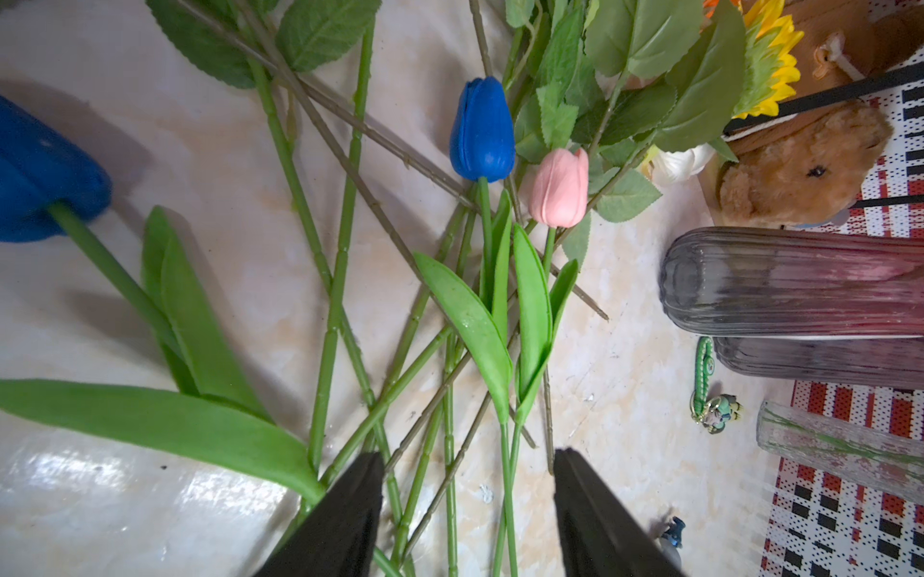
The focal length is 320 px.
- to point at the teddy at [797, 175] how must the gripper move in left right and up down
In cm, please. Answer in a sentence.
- In the wrist camera view, aligning the jaws with the teddy at [797, 175] takes a move of 33.3 cm to the right and 3.3 cm up.
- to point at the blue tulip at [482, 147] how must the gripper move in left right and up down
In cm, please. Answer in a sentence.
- In the wrist camera view, aligning the jaws with the blue tulip at [482, 147] takes a move of 0.7 cm to the right and 7.3 cm up.
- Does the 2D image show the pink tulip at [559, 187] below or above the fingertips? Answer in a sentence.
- The pink tulip at [559, 187] appears above the fingertips in the 2D image.
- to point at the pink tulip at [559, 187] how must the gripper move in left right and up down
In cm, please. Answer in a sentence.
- In the wrist camera view, aligning the jaws with the pink tulip at [559, 187] takes a move of 5.2 cm to the right and 5.1 cm up.
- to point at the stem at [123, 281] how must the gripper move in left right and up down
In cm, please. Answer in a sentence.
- In the wrist camera view, aligning the jaws with the stem at [123, 281] takes a move of 11.2 cm to the left and 4.2 cm up.
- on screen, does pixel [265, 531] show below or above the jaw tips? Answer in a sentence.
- Pixel [265, 531] appears below the jaw tips in the 2D image.
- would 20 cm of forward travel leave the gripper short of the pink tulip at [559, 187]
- no
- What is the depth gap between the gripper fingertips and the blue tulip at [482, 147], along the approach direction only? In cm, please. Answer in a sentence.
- To be level with the blue tulip at [482, 147], the gripper must still advance 10.1 cm.
